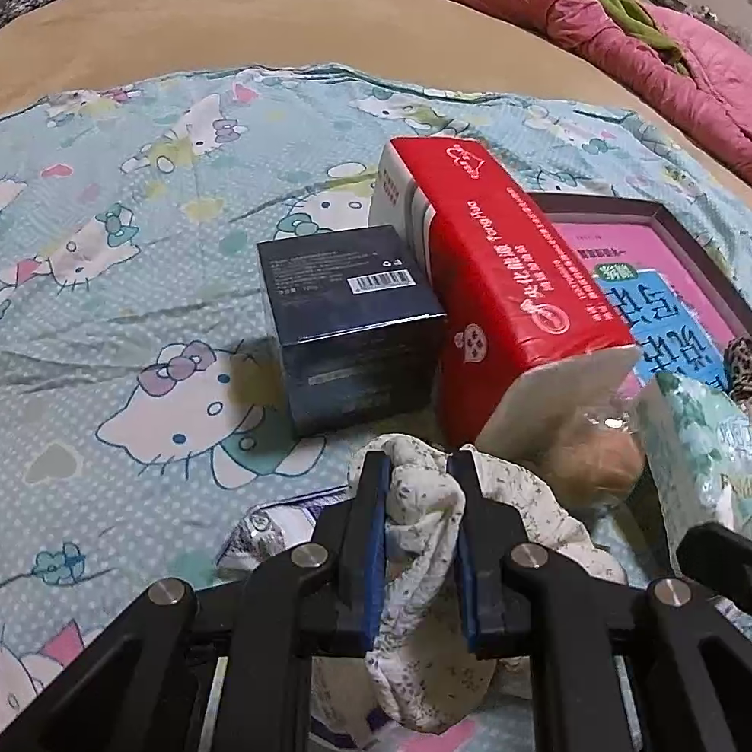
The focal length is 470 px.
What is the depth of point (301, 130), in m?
0.39
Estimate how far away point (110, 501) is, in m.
0.17
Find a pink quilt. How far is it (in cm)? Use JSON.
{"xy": [732, 80], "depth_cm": 77.0}
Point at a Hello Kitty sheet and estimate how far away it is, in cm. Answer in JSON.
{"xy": [46, 284], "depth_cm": 22.4}
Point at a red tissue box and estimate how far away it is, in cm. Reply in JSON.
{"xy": [502, 284], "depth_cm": 19.4}
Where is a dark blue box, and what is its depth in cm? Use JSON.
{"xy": [350, 321], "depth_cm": 19.2}
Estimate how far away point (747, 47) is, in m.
1.58
